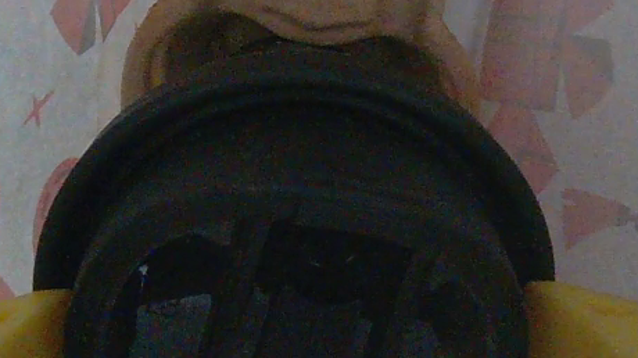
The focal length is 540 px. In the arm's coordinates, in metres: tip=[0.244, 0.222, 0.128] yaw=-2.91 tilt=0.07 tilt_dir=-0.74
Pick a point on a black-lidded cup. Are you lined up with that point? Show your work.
Black-lidded cup: pixel (293, 231)
Spot straight below the gripper: (300, 311)
Offset right in the image ≈ 0.000 m
Offset up in the image ≈ 0.025 m
Image right, in the arm's axes = (cos(yaw), sin(yaw)) = (cos(-2.91), sin(-2.91)) = (-0.973, -0.230)
Image up, in the arm's axes = (-sin(yaw), cos(yaw)) = (0.230, -0.973)
Move = offset right × image right + offset up × image up = 0.000 × (-0.973, -0.230) + 0.025 × (0.230, -0.973) = (0.006, -0.024) m
Goal = tip + move = (0.244, 0.222) + (0.006, -0.024) = (0.250, 0.198) m
Length of the move = √(0.006² + (-0.024)²) = 0.025 m
Lined up (within 0.02 m)? 0.025 ≥ 0.02, so no
